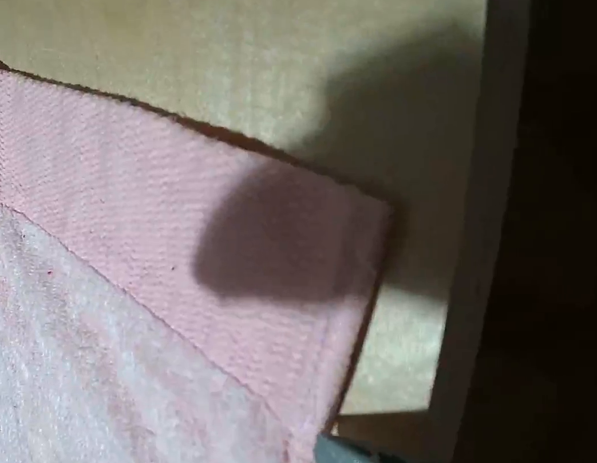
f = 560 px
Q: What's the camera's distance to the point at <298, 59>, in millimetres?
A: 114 mm
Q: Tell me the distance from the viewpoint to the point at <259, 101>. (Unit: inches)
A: 4.8 in
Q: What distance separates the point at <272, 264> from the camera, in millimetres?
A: 126 mm
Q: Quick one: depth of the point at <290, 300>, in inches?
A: 4.9 in
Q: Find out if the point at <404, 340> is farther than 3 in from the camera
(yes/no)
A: yes
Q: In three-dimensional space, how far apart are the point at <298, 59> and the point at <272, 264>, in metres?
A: 0.043 m
